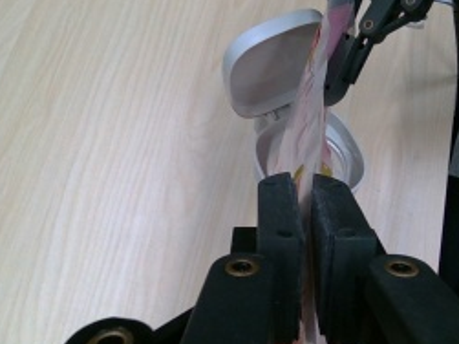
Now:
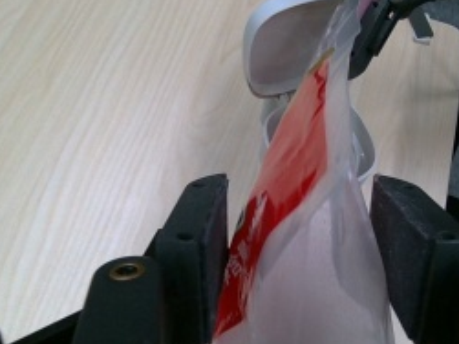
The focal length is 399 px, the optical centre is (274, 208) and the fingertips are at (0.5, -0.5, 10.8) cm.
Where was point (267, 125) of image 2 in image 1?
[256, 145]
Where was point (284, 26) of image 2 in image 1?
[263, 54]
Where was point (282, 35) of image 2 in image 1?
[263, 60]
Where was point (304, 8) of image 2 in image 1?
[279, 37]
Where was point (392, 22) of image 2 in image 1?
[366, 50]
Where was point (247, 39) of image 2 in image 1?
[226, 70]
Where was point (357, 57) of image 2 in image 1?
[333, 88]
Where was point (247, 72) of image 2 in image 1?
[230, 99]
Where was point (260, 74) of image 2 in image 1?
[245, 96]
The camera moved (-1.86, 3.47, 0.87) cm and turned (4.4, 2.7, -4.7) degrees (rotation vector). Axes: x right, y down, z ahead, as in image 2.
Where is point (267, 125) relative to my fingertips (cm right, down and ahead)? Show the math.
Same point in image 1: (256, 145)
Lens distortion: small
With the camera's turn undone = (256, 145) rotated by (-4.4, -2.7, 4.7) degrees = (241, 174)
Shift in y = 174 - 125 = 49 px
Pixels from centre = 174 - 208 = -34 px
Depth = (focal length · move down - pixels from centre · move ahead) / shift = (399 · 3.47 - (-34) · 0.87) / 49 = (1384.53 - (-29.58)) / 49 = 1414.11 / 49 = 28.9 cm
Right of the camera = (x - centre x) · depth / focal length = (267 - 274) · 28.9 / 399 = -0.5 cm
Down from the camera = (y - centre y) · depth / focal length = (125 - 208) · 28.9 / 399 = -6.0 cm
From the fingertips = (right, down, depth) - fingertips = (-0.5, -6.0, 28.9) - (0.5, -0.5, 10.8) = (-1.0, -5.5, 18.1) cm
If I closed now, would that point be between the fingertips? no
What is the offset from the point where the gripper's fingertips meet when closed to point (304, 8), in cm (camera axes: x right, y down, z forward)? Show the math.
Same point in image 1: (279, 37)
Lens distortion: small
With the camera's turn undone = (279, 37) rotated by (-4.4, -2.7, 4.7) degrees = (273, 72)
Shift in y = 72 - 8 = 64 px
Pixels from centre = 72 - 208 = -136 px
Depth = (focal length · move down - pixels from centre · move ahead) / shift = (399 · 3.47 - (-136) · 0.87) / 64 = (1384.53 - (-118.32)) / 64 = 1502.85 / 64 = 23.5 cm
Right of the camera ≈ 1.8 cm
Down from the camera ≈ -12.0 cm
From the fingertips = (right, down, depth) - fingertips = (1.8, -12.0, 23.5) - (0.5, -0.5, 10.8) = (1.3, -11.5, 12.7) cm
If I closed now, would that point be between the fingertips? no
